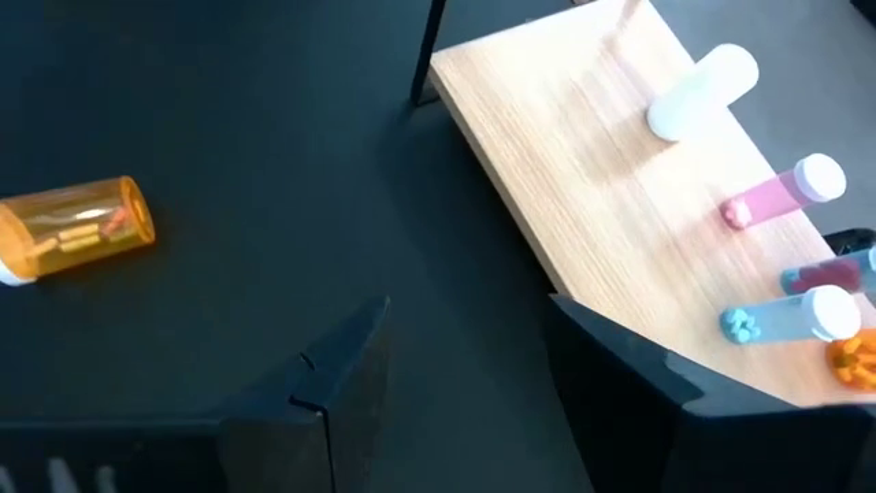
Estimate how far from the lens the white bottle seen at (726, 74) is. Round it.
10 in
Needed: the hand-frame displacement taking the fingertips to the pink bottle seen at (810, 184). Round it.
8 in right; 0 in up; 6 in forward
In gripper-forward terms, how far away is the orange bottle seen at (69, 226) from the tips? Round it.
5 in
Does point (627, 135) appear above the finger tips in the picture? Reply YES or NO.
YES
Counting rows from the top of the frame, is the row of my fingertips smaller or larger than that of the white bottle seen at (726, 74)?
larger
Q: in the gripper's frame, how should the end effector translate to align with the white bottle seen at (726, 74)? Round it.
6 in right; 2 in up
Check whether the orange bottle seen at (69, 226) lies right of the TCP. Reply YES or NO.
NO
